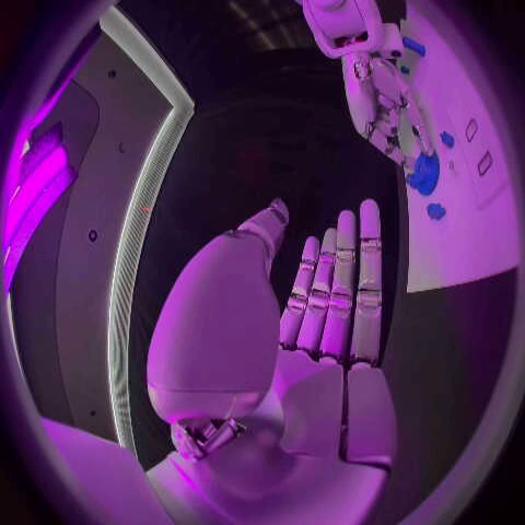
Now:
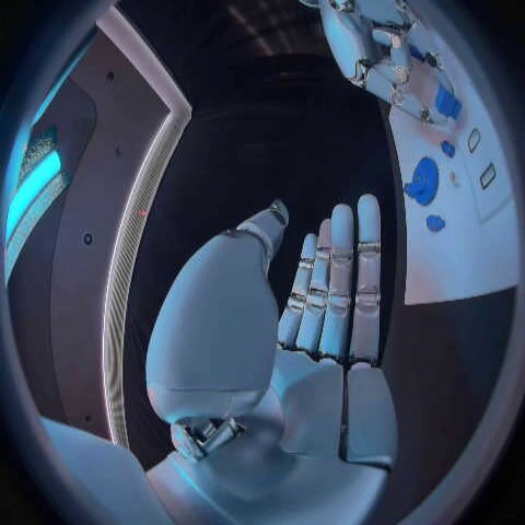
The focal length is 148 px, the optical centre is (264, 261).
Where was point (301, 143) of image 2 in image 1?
[304, 140]
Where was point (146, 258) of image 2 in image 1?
[150, 255]
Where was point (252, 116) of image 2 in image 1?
[254, 112]
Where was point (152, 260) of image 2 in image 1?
[156, 257]
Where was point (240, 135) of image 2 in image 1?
[243, 131]
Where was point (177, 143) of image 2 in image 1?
[180, 141]
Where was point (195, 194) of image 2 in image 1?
[199, 190]
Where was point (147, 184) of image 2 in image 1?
[150, 181]
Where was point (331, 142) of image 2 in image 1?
[335, 138]
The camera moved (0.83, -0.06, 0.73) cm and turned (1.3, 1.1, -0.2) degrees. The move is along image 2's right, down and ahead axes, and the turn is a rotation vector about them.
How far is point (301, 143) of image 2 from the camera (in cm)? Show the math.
In image 1: (304, 140)
Lens distortion: too large to triangulate
Estimated depth ≈ 74.7 cm
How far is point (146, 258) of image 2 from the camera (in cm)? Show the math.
In image 1: (150, 255)
Lens distortion: too large to triangulate
Estimated depth ≈ 96.8 cm
